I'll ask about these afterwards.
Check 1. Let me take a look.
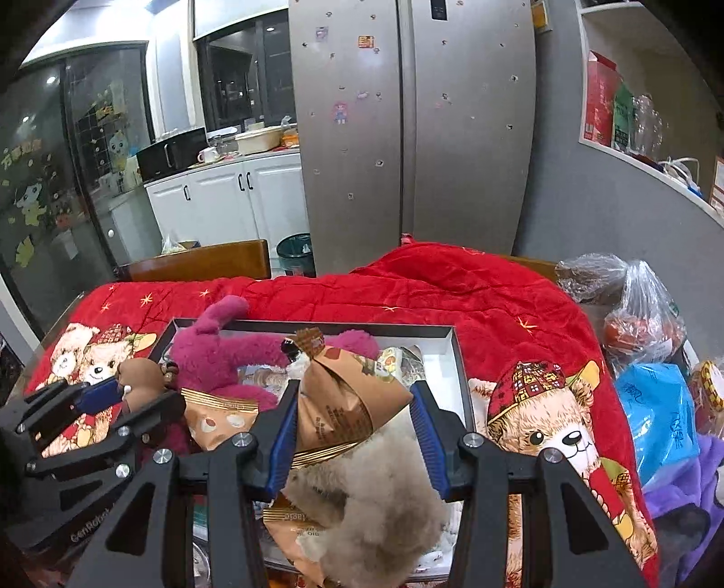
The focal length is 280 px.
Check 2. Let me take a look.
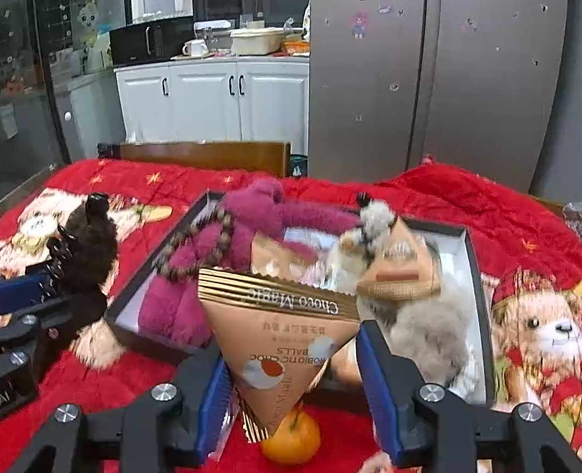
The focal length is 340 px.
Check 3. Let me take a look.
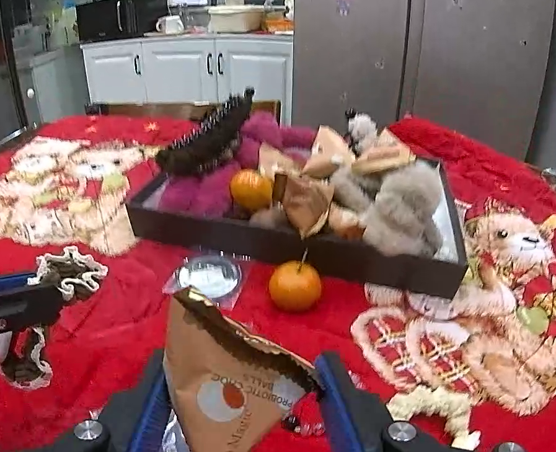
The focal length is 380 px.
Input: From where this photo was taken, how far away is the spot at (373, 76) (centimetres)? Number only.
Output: 120.2
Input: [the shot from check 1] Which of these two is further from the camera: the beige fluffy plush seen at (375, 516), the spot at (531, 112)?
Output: spot at (531, 112)
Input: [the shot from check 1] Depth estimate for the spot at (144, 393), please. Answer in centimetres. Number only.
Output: 12.0
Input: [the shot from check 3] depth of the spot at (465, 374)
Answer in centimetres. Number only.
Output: 23.5
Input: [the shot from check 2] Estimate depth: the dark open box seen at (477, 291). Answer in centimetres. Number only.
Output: 27.3
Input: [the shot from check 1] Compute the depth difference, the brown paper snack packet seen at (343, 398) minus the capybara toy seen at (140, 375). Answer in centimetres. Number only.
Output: -3.6
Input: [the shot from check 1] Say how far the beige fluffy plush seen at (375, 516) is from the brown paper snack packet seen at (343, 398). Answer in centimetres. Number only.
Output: 6.2
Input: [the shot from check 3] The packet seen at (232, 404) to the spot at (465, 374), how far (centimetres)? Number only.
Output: 21.3
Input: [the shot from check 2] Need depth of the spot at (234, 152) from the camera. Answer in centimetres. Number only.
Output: 61.3
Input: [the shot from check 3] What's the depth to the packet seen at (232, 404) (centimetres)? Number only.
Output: 9.3
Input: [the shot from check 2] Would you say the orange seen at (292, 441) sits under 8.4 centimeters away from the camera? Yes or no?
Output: no
